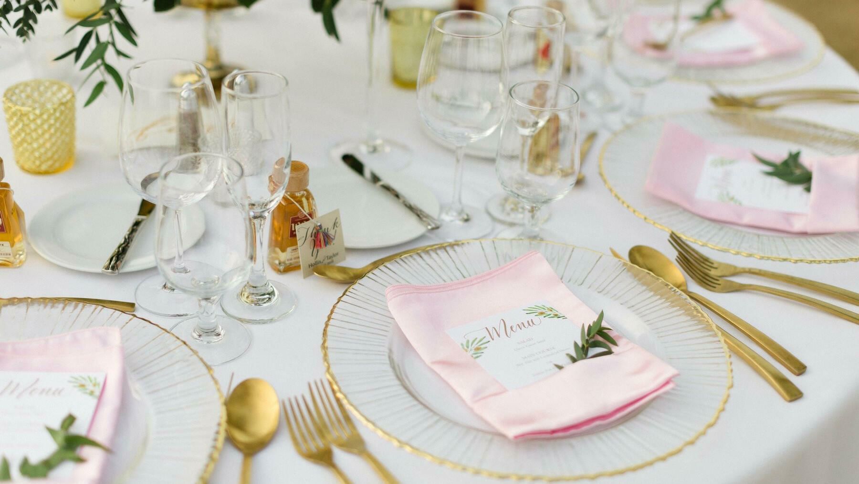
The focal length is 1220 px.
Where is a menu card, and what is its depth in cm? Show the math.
Pixel: (519, 342)
Edge pixels: (454, 340), (577, 338)
Span in the image = sqrt((577 - 454)^2 + (340 - 338)^2) = 123 px
True span ≈ 10.2 cm
Depth = focal length * true span / span in the image = 1220 * 10.2 / 123 = 101.2 cm
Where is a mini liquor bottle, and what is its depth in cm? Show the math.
Pixel: (290, 219)
Edge pixels: (278, 272), (303, 163)
Span in the image = sqrt((303 - 278)^2 + (272 - 163)^2) = 112 px
True span ≈ 10.0 cm
Depth = focal length * true span / span in the image = 1220 * 10.0 / 112 = 108.9 cm
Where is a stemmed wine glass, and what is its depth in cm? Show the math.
Pixel: (161, 141)
Edge pixels: (158, 314), (168, 59)
Span in the image = sqrt((168 - 158)^2 + (314 - 59)^2) = 255 px
True span ≈ 21.5 cm
Depth = focal length * true span / span in the image = 1220 * 21.5 / 255 = 102.9 cm
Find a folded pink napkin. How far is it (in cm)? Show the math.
Pixel: (530, 350)
Edge pixels: (386, 293), (646, 402)
Span in the image = sqrt((646 - 386)^2 + (402 - 293)^2) = 282 px
True span ≈ 22.7 cm
Depth = focal length * true span / span in the image = 1220 * 22.7 / 282 = 98.2 cm
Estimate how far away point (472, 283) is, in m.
1.063
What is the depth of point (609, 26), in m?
1.483
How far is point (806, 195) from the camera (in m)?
1.239
